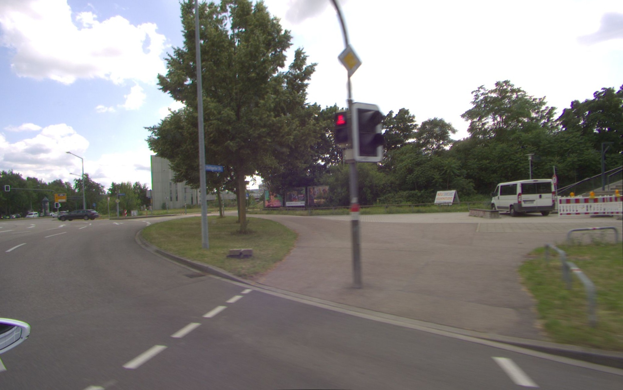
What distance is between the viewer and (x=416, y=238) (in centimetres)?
1165

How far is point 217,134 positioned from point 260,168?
371 inches

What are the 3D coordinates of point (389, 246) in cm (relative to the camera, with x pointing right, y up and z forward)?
(251, -139, 1024)

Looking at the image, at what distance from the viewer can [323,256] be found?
9007 mm

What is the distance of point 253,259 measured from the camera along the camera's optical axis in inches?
339

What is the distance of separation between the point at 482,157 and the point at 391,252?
39497mm

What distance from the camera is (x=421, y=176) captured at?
40.3m

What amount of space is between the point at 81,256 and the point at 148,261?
2.86m

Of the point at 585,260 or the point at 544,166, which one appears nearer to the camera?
the point at 585,260

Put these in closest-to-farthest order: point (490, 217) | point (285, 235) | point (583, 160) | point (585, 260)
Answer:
1. point (585, 260)
2. point (285, 235)
3. point (490, 217)
4. point (583, 160)

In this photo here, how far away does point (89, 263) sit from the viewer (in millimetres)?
8956

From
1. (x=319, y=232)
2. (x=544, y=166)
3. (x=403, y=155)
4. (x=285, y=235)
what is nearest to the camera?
(x=285, y=235)

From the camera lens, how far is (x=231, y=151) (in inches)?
616

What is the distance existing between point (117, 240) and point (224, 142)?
6864mm

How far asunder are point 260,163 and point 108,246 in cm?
849

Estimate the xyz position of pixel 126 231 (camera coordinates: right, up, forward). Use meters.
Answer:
(-11.36, -1.77, 19.50)

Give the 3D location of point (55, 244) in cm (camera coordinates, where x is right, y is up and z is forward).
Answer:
(-1079, -177, 1339)

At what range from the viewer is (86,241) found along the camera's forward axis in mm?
14367

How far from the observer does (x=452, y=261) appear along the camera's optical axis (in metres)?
7.60

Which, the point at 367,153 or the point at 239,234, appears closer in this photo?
the point at 367,153

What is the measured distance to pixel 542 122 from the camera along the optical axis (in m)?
47.5

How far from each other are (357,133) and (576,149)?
40529 mm
